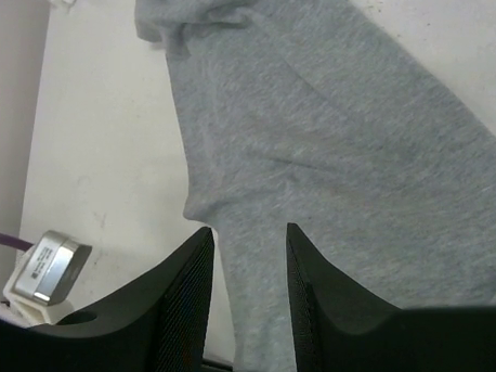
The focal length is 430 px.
Q1. Left or right of the gripper: the grey fabric near (317, 127)?
A1. Right

Q2. What distance separates the grey fabric near (317, 127) from the camera?
A2. 30.0 centimeters

